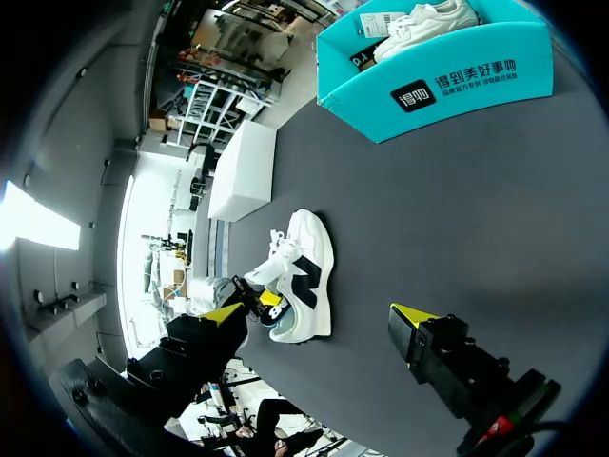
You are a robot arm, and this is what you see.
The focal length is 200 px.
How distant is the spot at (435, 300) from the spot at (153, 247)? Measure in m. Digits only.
1.903
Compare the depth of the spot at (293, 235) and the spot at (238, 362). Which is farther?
spot at (238, 362)
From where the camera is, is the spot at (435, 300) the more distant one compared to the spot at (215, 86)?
No
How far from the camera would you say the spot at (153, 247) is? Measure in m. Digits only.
1.291
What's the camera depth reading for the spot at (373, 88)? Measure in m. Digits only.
0.213
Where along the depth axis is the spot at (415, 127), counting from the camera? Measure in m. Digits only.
0.285
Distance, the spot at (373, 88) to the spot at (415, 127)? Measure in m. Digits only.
0.120
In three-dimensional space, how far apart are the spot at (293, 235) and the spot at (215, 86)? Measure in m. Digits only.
3.378
